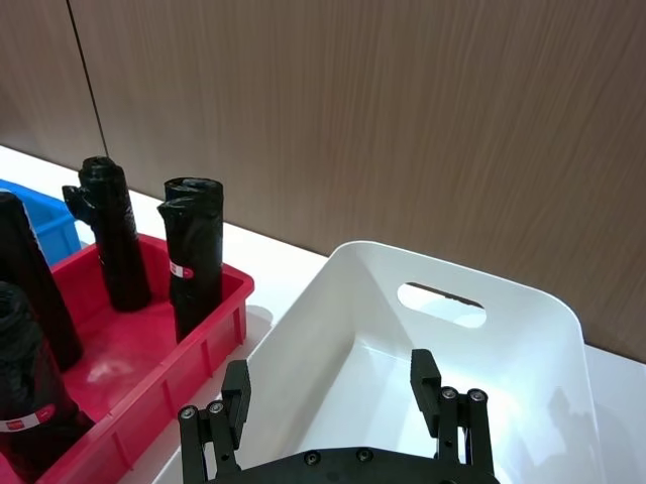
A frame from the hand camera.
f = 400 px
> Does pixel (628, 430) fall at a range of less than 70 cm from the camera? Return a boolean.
True
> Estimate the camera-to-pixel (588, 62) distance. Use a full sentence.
From where the picture was taken, pixel (588, 62) is about 30.6 cm away.
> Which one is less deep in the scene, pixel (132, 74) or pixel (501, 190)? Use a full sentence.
Checking pixel (132, 74) against pixel (501, 190), the one with less depth is pixel (501, 190).
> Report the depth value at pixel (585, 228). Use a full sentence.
From where the picture was taken, pixel (585, 228) is about 36.6 cm away.
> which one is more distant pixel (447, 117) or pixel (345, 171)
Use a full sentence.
For pixel (447, 117) versus pixel (345, 171), the deeper object is pixel (345, 171).
